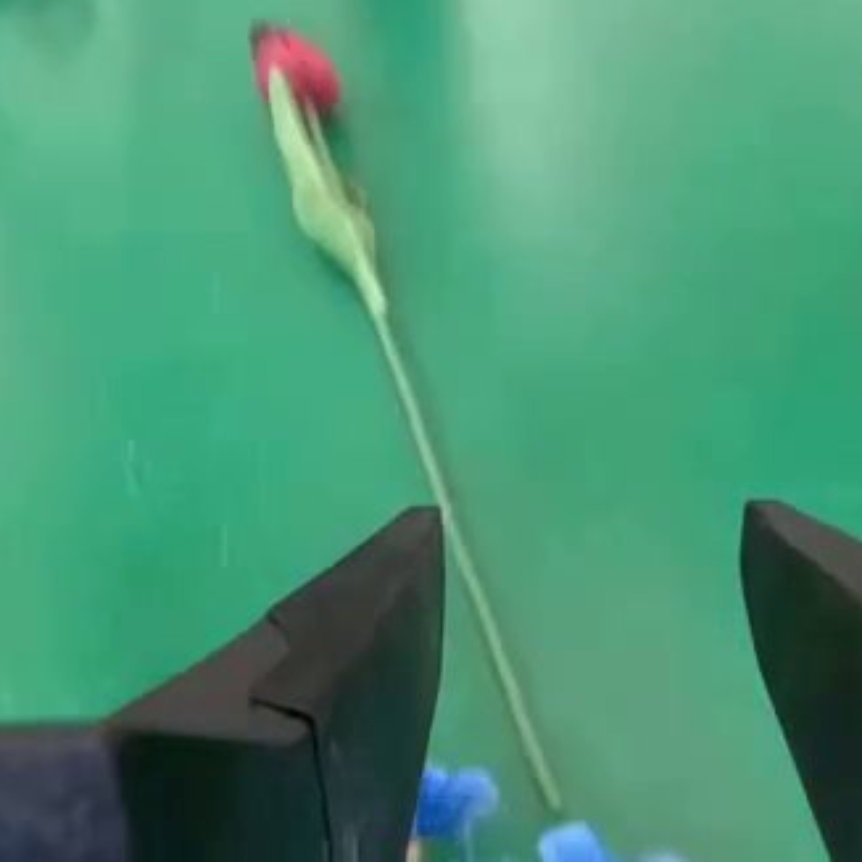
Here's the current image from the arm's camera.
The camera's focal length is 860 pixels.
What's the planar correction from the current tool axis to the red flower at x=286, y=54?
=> 99 millimeters left, then 66 millimeters up.
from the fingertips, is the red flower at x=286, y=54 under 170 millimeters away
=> No.
